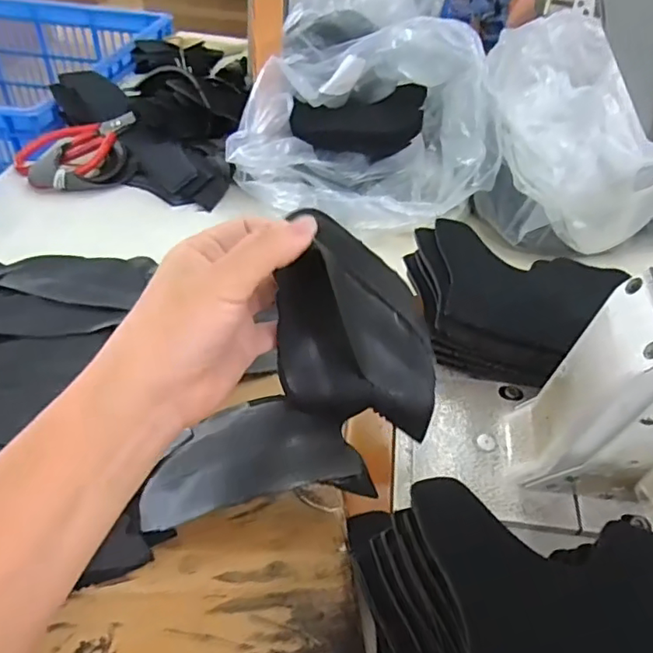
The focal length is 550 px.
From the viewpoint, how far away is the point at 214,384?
0.796ft

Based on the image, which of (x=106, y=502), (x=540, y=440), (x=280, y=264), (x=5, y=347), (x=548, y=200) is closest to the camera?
(x=106, y=502)

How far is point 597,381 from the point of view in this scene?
279mm

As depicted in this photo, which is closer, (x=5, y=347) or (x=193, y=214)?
(x=5, y=347)

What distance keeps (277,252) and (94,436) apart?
0.106m

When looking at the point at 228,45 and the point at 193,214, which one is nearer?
the point at 193,214

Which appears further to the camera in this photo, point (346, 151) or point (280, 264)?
point (346, 151)

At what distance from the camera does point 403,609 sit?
0.263 metres

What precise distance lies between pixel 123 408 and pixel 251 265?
0.256 feet

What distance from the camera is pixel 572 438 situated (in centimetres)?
30.3

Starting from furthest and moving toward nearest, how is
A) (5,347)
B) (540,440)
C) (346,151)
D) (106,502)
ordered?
(346,151)
(5,347)
(540,440)
(106,502)

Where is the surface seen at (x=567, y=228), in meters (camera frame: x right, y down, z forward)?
(0.224, -0.092, 0.514)

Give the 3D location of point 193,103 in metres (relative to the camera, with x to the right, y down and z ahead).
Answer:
(-0.155, -0.261, 0.646)

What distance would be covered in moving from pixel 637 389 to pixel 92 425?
235mm

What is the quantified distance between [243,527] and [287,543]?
0.092 ft

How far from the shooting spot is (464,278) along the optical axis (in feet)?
1.302

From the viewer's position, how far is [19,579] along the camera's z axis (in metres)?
0.192

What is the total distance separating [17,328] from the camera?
16.84 inches

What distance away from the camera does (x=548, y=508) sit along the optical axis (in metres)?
0.339

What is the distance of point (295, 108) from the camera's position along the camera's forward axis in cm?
57.8

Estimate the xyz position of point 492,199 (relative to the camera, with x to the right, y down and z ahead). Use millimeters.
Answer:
(167, -128, 554)

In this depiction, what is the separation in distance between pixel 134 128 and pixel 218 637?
539mm

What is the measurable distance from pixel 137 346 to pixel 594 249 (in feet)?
1.470
